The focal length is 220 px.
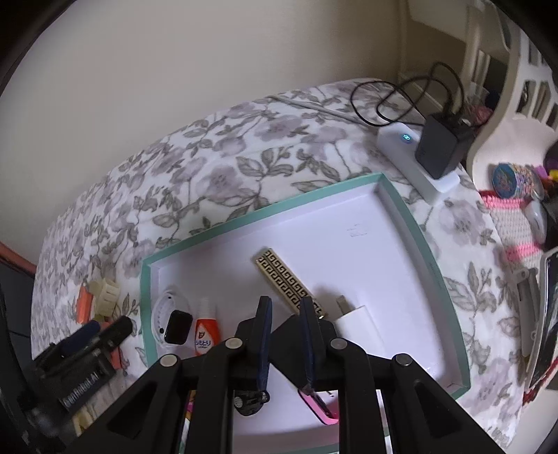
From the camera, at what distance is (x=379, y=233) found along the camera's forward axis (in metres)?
0.20

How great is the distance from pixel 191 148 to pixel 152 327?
0.974ft

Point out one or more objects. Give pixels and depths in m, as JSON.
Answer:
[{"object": "gold-and-black patterned bar", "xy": [288, 281], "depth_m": 0.188}, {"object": "white power strip", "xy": [408, 157], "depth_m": 0.202}, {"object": "black plug adapter", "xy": [289, 332], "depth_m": 0.153}, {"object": "black charger", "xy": [441, 147], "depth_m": 0.147}, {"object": "white plug", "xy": [356, 314], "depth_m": 0.140}, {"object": "orange-and-white tube", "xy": [206, 332], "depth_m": 0.180}]

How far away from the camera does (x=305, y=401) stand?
0.14m

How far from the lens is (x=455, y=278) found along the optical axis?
16.7 centimetres

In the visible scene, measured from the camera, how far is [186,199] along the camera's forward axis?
0.28 metres

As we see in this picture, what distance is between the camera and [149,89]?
0.29m

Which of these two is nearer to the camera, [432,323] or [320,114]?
[432,323]

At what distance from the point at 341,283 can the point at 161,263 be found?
21.0 cm

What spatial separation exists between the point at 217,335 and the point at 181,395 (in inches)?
5.27

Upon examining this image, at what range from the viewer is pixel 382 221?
0.21 m

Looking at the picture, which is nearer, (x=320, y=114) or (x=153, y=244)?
(x=153, y=244)

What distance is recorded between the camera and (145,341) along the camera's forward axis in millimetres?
181

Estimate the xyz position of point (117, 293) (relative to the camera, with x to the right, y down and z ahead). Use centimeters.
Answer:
(-24.8, 7.0, 24.7)

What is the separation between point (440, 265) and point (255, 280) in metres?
0.19

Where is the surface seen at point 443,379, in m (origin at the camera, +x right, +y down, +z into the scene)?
(0.152, 0.127, 0.131)

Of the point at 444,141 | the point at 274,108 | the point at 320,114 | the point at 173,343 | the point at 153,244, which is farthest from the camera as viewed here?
the point at 274,108

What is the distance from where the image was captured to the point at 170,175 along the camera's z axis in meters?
0.32
